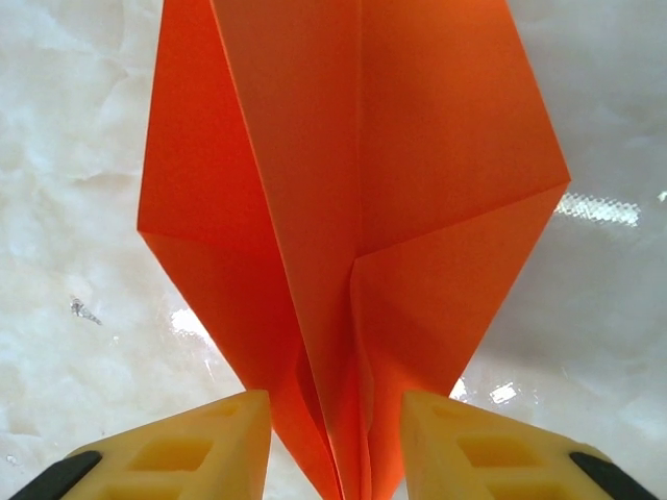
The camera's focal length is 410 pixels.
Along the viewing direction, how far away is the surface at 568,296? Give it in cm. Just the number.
10.5
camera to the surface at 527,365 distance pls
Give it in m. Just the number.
0.111
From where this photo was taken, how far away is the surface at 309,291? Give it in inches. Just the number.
3.2
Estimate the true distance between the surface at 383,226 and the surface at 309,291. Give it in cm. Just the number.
2.6
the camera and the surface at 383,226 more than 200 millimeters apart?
no
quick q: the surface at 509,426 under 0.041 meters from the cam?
no
